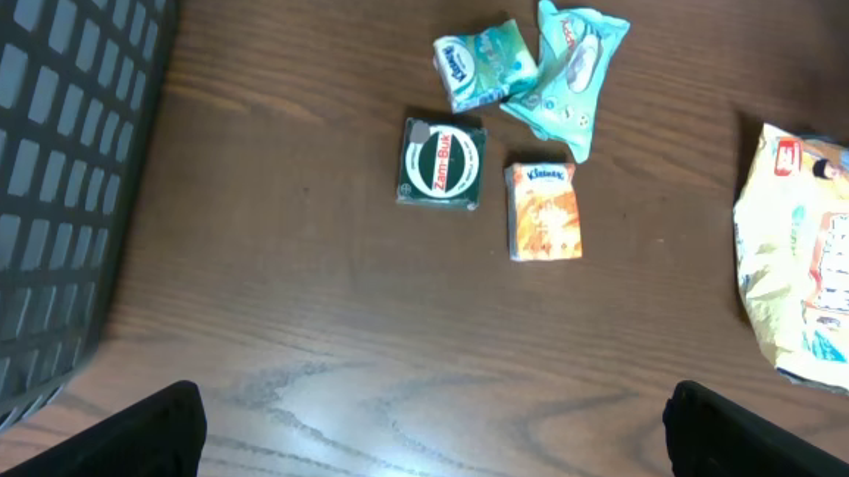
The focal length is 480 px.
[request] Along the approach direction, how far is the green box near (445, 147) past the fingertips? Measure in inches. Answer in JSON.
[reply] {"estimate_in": 11.2}
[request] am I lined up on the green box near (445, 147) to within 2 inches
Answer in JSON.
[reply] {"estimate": true}
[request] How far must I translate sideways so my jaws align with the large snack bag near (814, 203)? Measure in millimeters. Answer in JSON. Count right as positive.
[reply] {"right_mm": 303}
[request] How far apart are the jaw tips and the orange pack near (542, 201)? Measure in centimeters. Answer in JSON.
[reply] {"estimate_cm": 28.2}
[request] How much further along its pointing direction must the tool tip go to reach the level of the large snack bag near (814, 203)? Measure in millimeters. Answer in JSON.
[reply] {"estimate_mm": 279}
